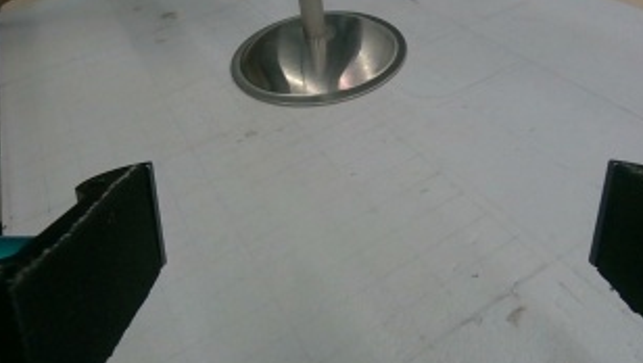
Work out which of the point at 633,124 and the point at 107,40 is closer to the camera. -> The point at 633,124
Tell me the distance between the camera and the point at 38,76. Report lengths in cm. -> 41.0 centimeters
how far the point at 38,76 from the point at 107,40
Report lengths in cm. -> 7.2 centimeters
